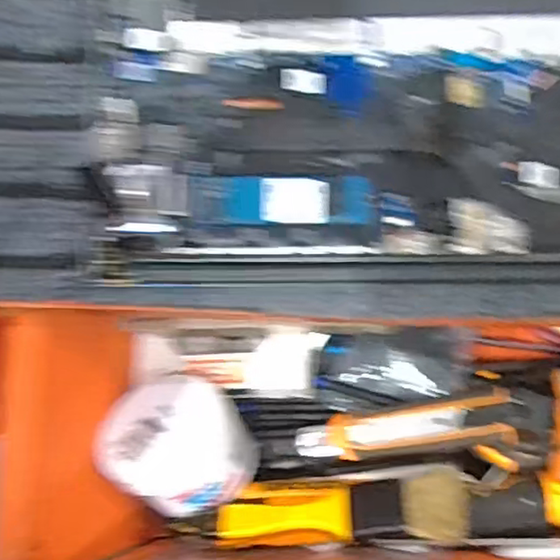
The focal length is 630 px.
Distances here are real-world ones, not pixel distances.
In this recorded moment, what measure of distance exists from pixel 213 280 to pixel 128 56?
0.386 feet

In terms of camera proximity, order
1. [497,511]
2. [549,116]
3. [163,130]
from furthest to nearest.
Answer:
[497,511] → [163,130] → [549,116]

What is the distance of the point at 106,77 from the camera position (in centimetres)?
34.8

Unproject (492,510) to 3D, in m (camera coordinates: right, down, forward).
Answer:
(0.141, 0.153, 0.382)

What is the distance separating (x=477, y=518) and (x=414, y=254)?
201mm

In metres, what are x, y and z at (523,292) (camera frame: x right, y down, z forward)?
(0.117, 0.006, 0.287)

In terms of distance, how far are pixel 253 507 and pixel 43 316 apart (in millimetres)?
162

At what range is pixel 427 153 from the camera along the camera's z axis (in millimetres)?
300

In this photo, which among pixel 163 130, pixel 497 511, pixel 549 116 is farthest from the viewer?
pixel 497 511

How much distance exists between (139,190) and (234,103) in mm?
62

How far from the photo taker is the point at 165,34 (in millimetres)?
349

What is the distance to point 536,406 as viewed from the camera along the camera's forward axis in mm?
384

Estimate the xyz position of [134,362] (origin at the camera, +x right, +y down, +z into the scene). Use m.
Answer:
(-0.096, 0.062, 0.472)

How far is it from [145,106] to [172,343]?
0.179m

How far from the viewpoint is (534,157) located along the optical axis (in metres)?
0.289

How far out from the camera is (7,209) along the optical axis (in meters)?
0.356

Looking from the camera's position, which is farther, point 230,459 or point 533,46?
point 230,459

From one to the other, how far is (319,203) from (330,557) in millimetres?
243

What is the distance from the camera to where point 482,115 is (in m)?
0.299

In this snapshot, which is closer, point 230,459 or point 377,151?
point 377,151

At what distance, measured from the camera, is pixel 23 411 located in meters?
0.362

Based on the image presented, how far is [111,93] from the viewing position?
1.137 feet
